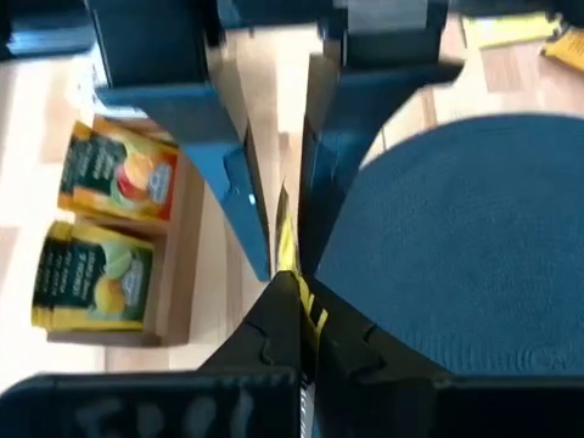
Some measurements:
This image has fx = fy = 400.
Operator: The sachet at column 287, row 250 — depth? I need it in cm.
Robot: 12.1 cm.
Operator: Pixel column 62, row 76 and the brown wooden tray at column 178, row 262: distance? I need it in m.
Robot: 0.221 m.
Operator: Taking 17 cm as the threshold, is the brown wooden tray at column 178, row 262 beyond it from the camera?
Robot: Yep.
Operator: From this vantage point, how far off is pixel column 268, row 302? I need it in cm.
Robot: 8.5 cm.
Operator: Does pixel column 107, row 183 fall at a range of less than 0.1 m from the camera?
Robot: Nope.
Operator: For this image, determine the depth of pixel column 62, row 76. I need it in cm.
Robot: 35.8 cm.
